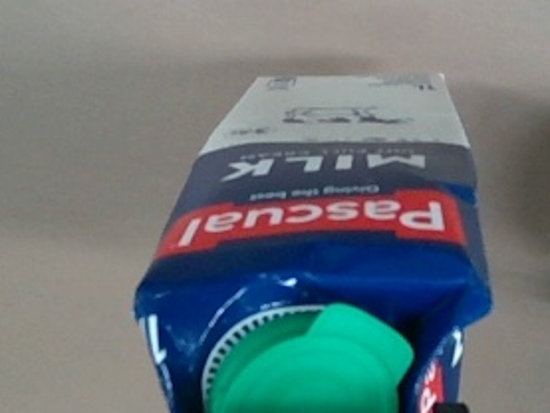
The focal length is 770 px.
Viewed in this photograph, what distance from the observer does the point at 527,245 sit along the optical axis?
37.1 cm

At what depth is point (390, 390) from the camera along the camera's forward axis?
123 millimetres

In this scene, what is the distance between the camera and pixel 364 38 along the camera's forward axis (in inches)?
13.63

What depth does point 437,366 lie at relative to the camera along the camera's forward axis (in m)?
0.140

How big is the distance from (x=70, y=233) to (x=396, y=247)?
0.288m

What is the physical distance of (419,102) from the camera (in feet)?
0.755

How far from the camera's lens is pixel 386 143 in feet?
0.610

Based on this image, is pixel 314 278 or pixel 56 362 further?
pixel 56 362

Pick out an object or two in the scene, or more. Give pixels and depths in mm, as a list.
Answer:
- milk (318,237): 137 mm

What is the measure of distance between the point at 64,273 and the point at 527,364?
0.792 ft

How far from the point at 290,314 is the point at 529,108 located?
0.258m

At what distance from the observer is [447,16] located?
0.338m

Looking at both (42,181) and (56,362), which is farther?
(56,362)

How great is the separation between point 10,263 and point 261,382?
31.0 cm

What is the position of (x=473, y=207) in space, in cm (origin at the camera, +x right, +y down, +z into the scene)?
(4.1, 0.0, 15.6)

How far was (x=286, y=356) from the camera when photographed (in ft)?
0.397

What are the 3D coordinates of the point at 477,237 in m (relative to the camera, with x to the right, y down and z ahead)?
(0.039, 0.006, 0.143)

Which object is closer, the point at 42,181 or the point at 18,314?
the point at 42,181
